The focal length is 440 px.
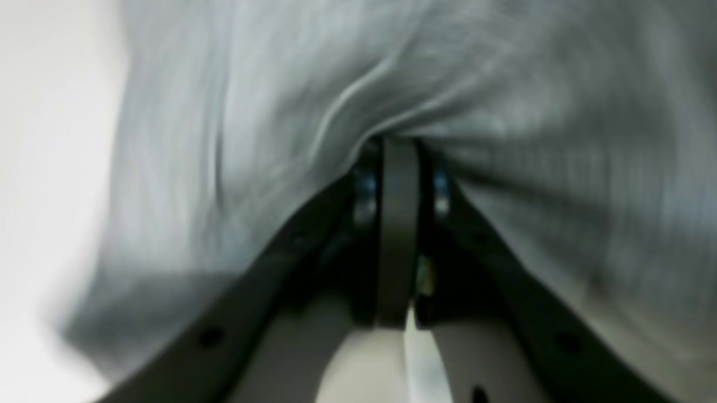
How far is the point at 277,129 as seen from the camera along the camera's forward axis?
0.131 metres

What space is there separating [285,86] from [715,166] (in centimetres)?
13.4

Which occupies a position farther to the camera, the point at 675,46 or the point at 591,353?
the point at 675,46

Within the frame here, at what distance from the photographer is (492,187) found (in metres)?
0.127

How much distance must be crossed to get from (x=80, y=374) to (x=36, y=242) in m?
0.037

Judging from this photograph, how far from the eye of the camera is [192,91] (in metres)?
0.127

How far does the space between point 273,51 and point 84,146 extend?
0.056 metres

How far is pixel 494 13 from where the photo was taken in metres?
0.123

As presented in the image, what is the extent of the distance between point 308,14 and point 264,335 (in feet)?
0.309

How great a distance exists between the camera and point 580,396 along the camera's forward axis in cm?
5.3

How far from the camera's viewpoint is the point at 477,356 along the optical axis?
3.13 inches

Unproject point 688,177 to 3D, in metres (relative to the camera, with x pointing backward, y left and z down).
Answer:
(-0.127, -0.102, -0.007)

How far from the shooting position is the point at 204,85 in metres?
0.128

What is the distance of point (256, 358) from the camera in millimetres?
63

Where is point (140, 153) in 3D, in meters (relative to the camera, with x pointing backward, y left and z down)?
(-0.126, 0.059, -0.013)

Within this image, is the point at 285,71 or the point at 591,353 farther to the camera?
the point at 285,71

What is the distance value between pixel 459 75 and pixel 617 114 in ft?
0.163

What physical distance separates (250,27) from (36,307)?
95 mm

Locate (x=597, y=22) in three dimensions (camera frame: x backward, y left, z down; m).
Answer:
(-0.121, -0.070, -0.052)

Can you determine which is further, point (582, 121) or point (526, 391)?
point (582, 121)

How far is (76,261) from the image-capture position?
0.125 metres
